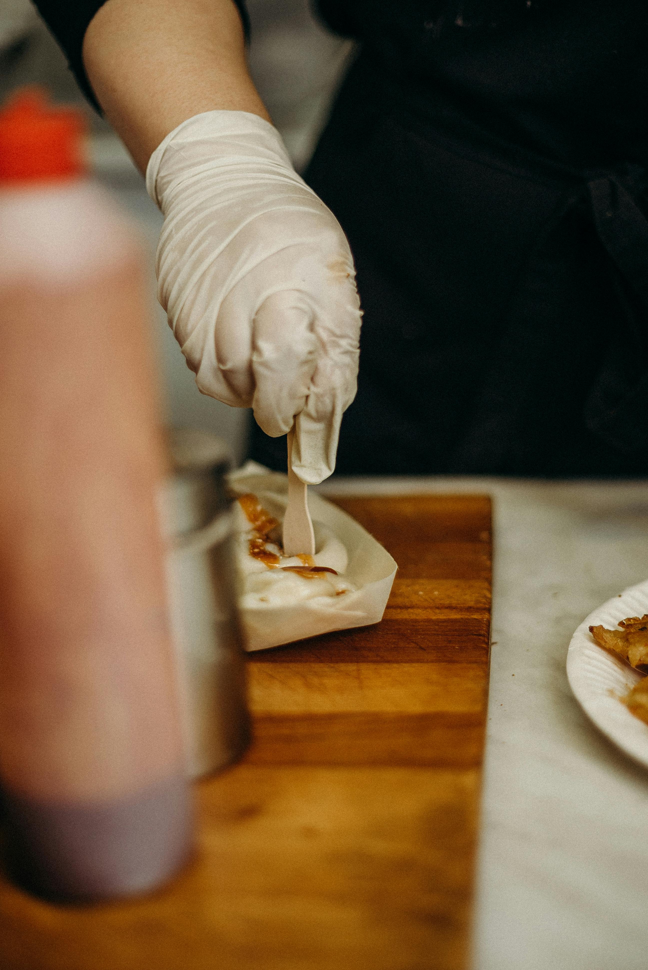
Measured from the camera, the farther of the point at (328, 234) and the point at (501, 311) is the point at (501, 311).
Measured from the camera, the farther of the point at (366, 95) and the point at (528, 695) is the point at (366, 95).
The white latex glove is at a depth of 571 mm.
